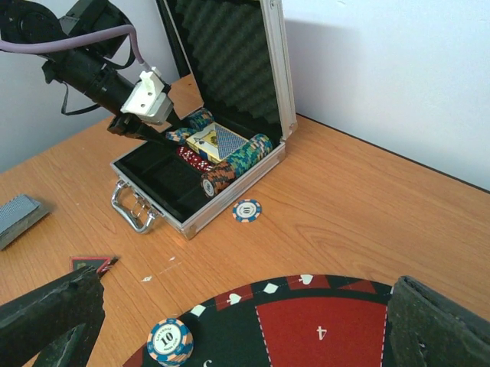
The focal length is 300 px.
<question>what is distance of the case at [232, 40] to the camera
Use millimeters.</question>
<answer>Roughly 393 millimeters.</answer>
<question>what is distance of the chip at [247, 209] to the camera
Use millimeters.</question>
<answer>Roughly 420 millimeters.</answer>
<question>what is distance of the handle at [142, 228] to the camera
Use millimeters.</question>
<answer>Roughly 408 millimeters.</answer>
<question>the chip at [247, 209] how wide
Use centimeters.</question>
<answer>4.0 centimeters, roughly.</answer>
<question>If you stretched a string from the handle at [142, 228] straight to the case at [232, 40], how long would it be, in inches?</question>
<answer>My estimate is 11.0 inches.</answer>
